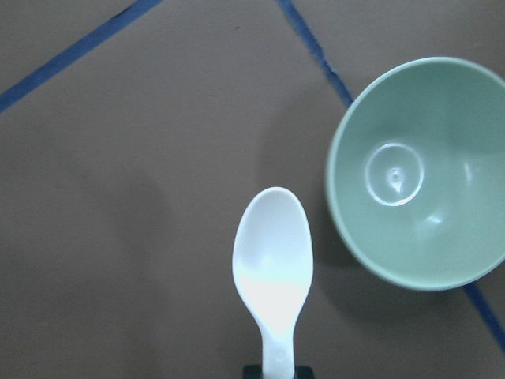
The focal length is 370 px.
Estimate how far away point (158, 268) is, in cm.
25.4
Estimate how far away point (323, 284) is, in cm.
26.6
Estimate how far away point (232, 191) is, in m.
0.259
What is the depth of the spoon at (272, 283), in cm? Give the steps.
Actual size ~ 3.2 cm
Edges: (234, 283), (312, 283)
Apparent size = 312 - 234 = 78 px
Distance from the camera = focal length * actual size / apparent size = 370 * 3.2 / 78 = 15.2 cm
